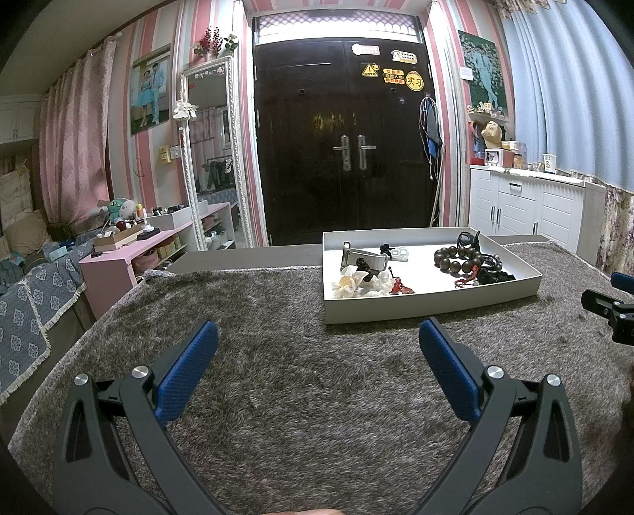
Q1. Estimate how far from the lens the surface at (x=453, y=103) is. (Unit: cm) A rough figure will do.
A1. 135 centimeters

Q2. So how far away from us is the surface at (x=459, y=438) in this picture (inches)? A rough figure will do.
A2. 5 inches

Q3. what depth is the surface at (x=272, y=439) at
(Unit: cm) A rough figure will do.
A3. 14 centimeters

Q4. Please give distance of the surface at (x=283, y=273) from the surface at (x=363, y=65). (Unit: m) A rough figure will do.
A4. 1.90 meters

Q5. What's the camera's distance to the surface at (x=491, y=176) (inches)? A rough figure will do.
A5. 48 inches

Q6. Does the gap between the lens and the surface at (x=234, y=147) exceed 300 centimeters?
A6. no

